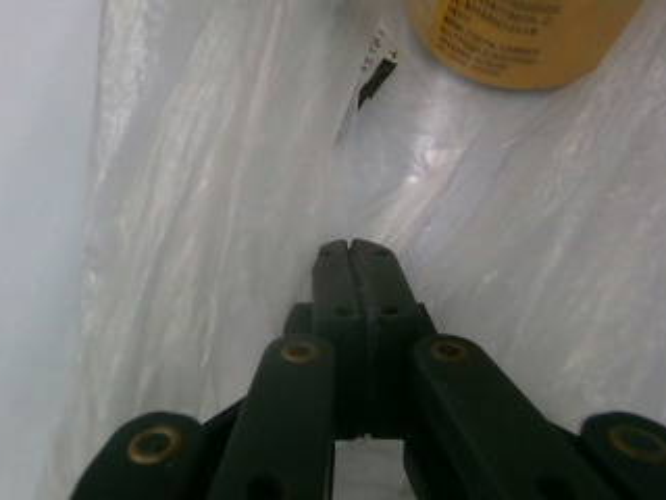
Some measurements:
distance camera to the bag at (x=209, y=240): 5 inches
